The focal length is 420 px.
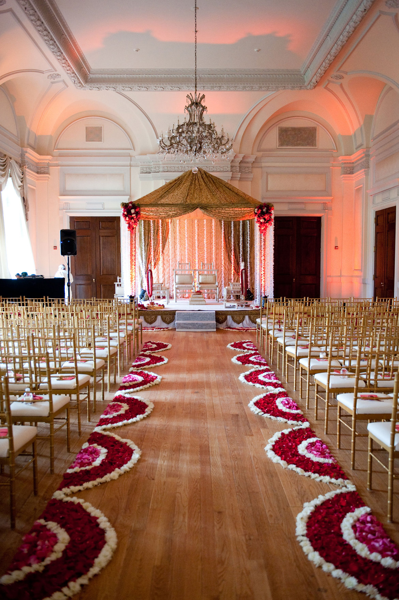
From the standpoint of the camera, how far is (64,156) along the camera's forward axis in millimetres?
12023

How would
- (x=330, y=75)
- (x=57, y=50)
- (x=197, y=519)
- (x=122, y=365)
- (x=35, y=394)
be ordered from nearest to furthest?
(x=197, y=519), (x=35, y=394), (x=122, y=365), (x=57, y=50), (x=330, y=75)

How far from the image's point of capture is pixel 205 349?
24.2 feet

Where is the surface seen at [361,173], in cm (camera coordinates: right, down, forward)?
(438, -340, 1142)

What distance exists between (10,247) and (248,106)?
7233mm

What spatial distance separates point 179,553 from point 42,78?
34.7ft

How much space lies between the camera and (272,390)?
16.3 feet

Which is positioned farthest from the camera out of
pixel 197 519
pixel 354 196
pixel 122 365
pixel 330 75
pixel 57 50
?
pixel 354 196

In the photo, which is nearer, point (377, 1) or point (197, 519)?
point (197, 519)

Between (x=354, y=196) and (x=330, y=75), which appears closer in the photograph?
(x=330, y=75)

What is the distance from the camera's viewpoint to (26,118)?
35.3 ft

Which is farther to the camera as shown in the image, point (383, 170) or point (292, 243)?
point (292, 243)

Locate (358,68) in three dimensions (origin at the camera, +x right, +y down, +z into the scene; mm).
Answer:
(3412, -4973, 9094)

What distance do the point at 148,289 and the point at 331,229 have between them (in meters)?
5.53

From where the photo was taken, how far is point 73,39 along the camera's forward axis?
8250 mm

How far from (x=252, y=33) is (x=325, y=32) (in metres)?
1.37

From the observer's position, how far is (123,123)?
1202cm

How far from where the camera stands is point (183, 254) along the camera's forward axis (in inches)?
485

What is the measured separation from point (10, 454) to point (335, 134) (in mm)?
12168

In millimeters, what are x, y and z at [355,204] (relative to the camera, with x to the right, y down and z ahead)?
(4431, -2701, 11992)

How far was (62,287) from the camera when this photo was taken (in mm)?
9141

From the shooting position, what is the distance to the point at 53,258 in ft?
39.7

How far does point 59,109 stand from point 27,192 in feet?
8.05
